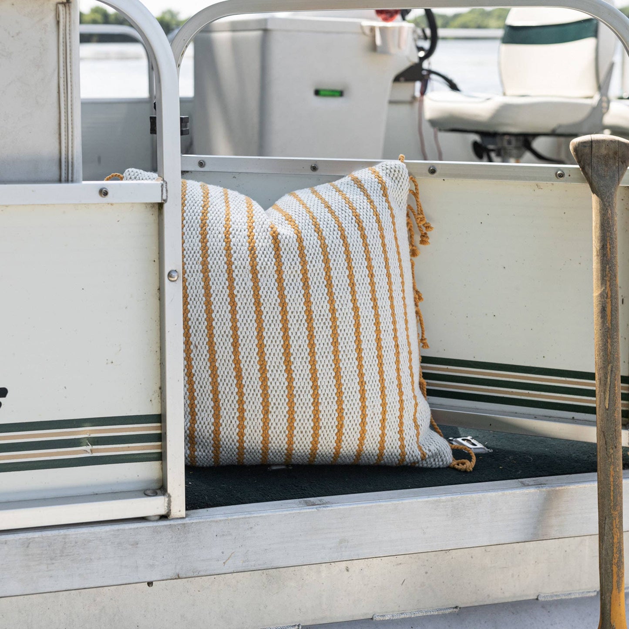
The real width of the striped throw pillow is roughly 0.42 m.
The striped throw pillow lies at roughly 2.02 m from the camera.
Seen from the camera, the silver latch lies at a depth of 2.28 m.
